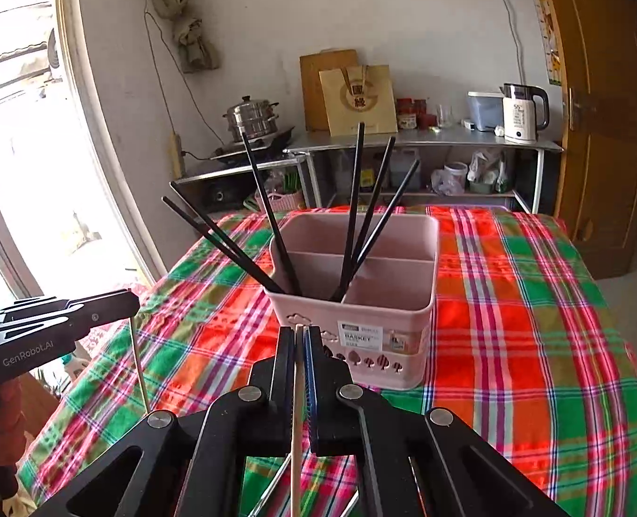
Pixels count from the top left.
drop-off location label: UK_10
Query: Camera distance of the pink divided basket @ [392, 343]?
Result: Roughly 23.1 cm
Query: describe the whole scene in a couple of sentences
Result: A pink divided basket with black sticks standing in it sits on a red, green and orange plaid tablecloth, with black gripper jaws in the foreground and another black tool at the left edge. Behind the table are metal counters with a pot, a paper bag, a kettle and assorted containers against a white wall. Bright light comes in from an opening on the left, and there's a brown wooden door on the right.
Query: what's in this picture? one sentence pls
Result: A black gripper reaches over a plaid-covered table holding a pink divided basket with several black chopstick-like sticks in it, with a kitchen counter behind.
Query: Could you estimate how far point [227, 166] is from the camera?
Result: Roughly 129.4 cm
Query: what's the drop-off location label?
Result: UK_10
